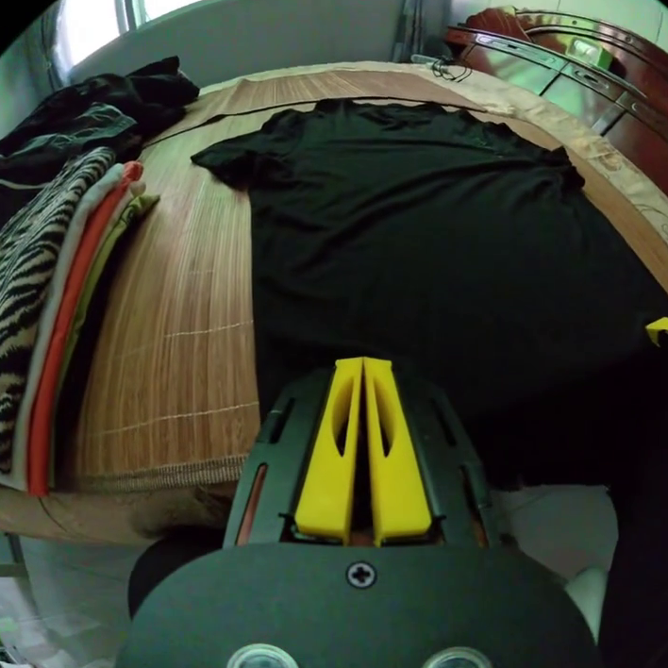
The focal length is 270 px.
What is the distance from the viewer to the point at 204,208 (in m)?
0.31

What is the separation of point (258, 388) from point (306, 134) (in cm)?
45.8

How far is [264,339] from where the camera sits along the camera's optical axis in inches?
7.92

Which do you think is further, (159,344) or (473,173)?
(473,173)

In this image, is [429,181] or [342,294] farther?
[429,181]

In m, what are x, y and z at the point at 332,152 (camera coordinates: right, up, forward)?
(-0.008, 0.280, 0.362)

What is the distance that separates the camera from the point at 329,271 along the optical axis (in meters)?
0.23

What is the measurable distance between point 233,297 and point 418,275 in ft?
0.54

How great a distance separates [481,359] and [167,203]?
0.45 m

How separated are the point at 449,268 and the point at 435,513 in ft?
0.72

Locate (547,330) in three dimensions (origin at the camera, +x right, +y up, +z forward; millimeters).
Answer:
(188, 9, 188)

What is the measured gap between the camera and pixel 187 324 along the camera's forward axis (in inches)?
8.45

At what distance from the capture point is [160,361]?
0.20 m

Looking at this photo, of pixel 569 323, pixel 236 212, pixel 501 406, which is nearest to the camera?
pixel 501 406

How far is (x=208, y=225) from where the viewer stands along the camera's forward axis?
0.29 metres

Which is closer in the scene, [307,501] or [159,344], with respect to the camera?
[307,501]

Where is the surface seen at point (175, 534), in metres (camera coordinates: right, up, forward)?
(-0.140, -0.161, 0.159)

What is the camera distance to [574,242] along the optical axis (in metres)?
0.25

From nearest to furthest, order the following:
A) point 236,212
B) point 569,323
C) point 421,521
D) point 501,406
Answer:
point 421,521 → point 501,406 → point 569,323 → point 236,212

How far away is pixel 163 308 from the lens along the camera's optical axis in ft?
0.75

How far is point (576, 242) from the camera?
0.823ft

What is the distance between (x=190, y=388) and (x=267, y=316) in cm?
8.2

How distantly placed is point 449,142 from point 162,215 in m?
0.48
